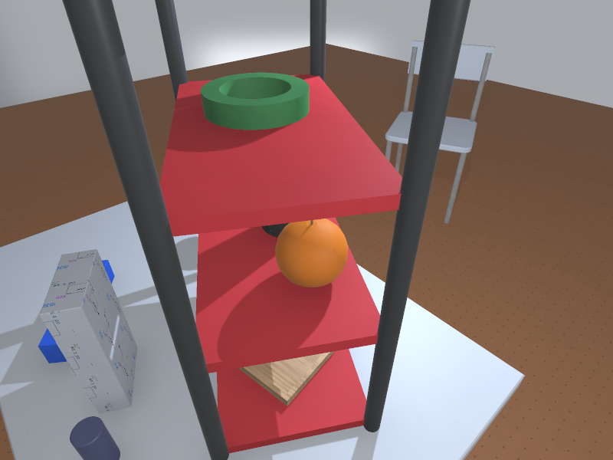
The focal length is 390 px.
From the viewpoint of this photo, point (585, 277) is 186.6cm away.
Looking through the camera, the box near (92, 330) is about 41.4cm away.
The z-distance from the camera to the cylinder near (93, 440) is 40.7cm.
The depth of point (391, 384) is 52.9cm.
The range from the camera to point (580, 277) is 186.2cm.
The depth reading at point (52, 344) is 53.6cm.
